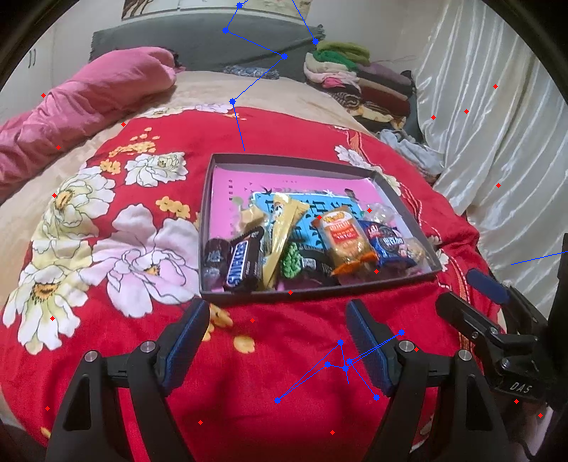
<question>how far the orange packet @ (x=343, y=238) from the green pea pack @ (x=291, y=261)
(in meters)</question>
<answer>0.059 metres</answer>
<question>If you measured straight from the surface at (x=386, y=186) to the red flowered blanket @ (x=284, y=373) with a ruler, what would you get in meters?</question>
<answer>0.347 metres</answer>
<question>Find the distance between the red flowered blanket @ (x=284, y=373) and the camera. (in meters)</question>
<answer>0.162 metres</answer>
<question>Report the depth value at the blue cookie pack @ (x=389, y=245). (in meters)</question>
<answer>0.217 metres</answer>
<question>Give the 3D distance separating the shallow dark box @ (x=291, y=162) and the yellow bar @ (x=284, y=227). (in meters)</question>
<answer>0.177 metres</answer>
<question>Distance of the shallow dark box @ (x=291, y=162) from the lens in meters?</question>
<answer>0.340 metres</answer>
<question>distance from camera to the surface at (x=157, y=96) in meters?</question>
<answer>0.616 metres</answer>
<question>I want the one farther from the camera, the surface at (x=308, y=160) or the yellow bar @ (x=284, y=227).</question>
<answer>The surface at (x=308, y=160)</answer>
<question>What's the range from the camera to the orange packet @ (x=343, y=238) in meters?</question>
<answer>0.217 metres</answer>
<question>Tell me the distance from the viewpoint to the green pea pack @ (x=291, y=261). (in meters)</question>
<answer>0.204 metres</answer>
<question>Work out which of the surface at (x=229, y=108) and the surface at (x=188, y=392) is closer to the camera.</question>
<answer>The surface at (x=188, y=392)</answer>
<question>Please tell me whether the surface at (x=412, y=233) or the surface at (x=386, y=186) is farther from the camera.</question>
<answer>The surface at (x=386, y=186)</answer>
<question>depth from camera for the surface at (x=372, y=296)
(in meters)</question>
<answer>0.211 metres</answer>
